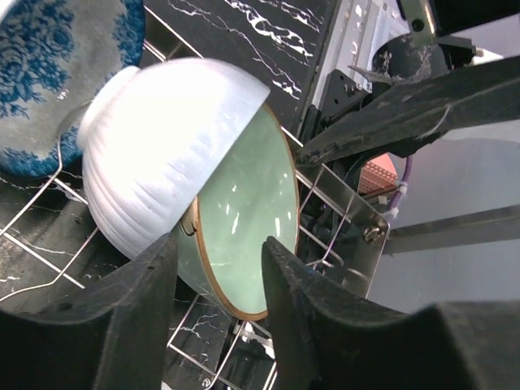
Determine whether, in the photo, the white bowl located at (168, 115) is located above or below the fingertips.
In the photo, the white bowl located at (168, 115) is above the fingertips.
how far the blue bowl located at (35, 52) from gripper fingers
Approximately 15.9cm.
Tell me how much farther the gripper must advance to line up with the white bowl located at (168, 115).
I'd say 4.0cm.
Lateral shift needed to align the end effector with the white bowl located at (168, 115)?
My estimate is 2.1cm left.
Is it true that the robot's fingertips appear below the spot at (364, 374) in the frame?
No.
